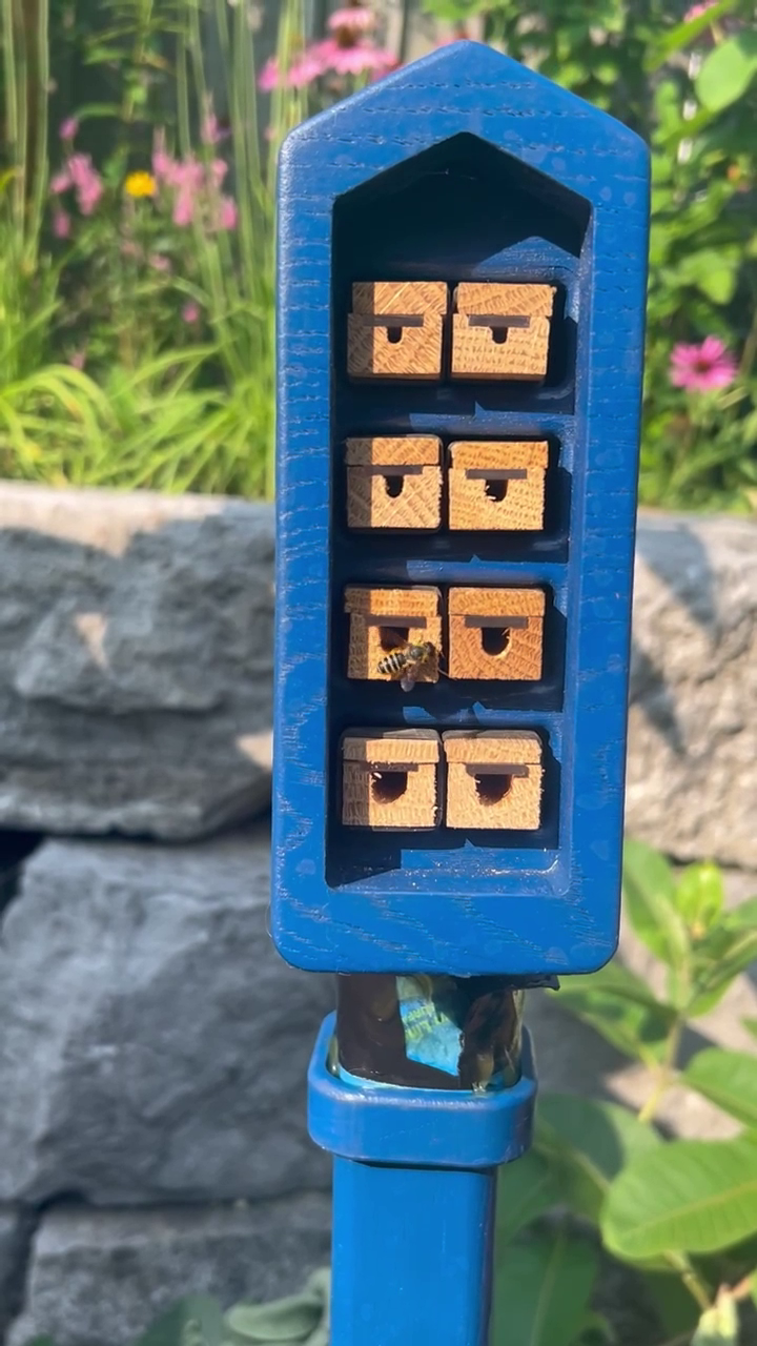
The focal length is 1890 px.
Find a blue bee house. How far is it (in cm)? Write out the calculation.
Position in the image: (454, 519)
Edge pixels: (441, 971), (468, 48)
Apparent size = √((468 - 441)² + (971 - 48)²) = 923 px
Actual size ≈ 21.3 cm
Depth = focal length × actual size / apparent size = 1890 × 21.3 / 923 = 43.6 cm
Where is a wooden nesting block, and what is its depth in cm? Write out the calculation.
Position in the image: (502, 331)
Edge pixels: (453, 359), (554, 302)
Apparent size = √((554 - 453)² + (359 - 302)²) = 116 px
Actual size ≈ 2.6 cm
Depth = focal length × actual size / apparent size = 1890 × 2.6 / 116 = 42.4 cm
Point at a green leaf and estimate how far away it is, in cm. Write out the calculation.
Position in the image: (653, 903)
Edge pixels: (632, 839), (675, 967)
Apparent size = √((675 - 632)² + (967 - 839)²) = 135 px
Actual size ≈ 5.1 cm
Depth = focal length × actual size / apparent size = 1890 × 5.1 / 135 = 71.4 cm
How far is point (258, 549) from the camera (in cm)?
72.8
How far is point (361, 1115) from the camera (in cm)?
45.5
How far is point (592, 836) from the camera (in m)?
0.44
